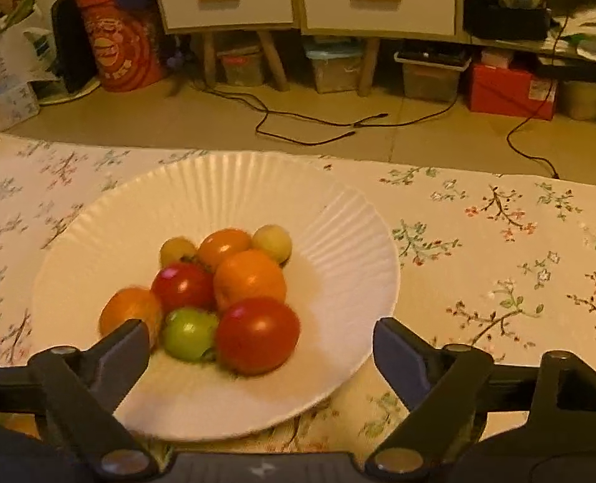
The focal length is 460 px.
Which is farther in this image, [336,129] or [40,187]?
[336,129]

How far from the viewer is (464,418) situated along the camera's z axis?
0.228 ft

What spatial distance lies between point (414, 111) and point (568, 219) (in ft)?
2.79

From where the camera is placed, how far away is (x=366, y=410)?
0.22 m

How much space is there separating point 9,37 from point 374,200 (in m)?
1.52

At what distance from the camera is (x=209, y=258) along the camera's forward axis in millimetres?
268

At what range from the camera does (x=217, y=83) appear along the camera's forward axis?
4.220 ft

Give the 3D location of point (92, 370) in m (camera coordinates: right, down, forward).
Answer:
(-0.048, 0.031, 0.098)

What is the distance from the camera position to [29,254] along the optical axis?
32.7cm

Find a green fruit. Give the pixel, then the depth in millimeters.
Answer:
[191, 332], 227 millimeters

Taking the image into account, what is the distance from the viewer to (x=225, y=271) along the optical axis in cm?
24.7

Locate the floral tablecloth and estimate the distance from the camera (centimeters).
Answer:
(576,294), 25.4 centimeters

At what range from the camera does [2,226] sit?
357mm

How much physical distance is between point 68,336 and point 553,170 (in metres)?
0.96

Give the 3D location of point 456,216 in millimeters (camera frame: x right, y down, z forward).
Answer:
(113, -17, 316)

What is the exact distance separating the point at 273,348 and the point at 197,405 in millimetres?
45

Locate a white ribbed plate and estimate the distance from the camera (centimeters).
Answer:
[327, 225], 28.7 centimeters

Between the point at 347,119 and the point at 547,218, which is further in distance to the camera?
the point at 347,119

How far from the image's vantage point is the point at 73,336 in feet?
0.75
